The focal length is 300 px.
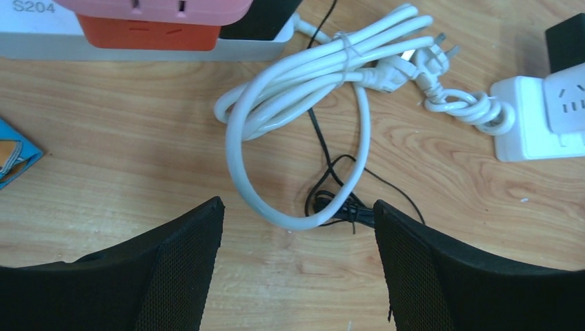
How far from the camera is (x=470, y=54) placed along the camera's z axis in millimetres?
291

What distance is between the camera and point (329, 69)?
0.186m

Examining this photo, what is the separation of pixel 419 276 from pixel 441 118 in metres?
0.217

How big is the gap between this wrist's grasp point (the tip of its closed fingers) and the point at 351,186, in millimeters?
71

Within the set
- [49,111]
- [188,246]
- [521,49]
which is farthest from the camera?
[521,49]

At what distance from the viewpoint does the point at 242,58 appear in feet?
0.651

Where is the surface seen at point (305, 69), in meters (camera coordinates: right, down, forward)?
(0.004, -0.058, 0.174)

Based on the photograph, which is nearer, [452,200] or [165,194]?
[165,194]

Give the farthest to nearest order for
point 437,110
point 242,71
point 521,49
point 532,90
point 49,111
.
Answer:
point 521,49 > point 532,90 > point 437,110 > point 242,71 > point 49,111

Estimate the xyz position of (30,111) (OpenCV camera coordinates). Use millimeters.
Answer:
(-143, -30, 157)

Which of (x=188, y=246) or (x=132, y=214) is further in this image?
(x=132, y=214)

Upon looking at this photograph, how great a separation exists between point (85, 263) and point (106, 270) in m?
0.014

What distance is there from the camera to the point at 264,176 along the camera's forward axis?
204 mm

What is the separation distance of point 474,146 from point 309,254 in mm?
196

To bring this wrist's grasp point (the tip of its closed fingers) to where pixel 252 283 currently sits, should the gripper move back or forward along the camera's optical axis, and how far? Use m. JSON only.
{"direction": "forward", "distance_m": 0.047}

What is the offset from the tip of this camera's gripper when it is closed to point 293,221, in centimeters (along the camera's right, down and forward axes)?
(-0.2, 1.1, 1.4)

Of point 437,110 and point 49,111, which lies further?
point 437,110

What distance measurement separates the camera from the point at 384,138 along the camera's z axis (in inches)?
9.63

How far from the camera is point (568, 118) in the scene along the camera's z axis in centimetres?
26.3

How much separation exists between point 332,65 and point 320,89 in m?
0.018

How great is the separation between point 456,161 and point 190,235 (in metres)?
0.252

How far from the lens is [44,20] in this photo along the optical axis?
137mm

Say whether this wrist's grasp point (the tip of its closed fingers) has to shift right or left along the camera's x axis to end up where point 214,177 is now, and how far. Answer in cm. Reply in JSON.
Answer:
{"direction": "left", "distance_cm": 5.3}

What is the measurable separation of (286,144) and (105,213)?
118 millimetres

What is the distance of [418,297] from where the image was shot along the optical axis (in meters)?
0.092

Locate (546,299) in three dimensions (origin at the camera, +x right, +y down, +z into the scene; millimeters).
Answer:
(40, 21, 48)

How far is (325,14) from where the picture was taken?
0.756ft
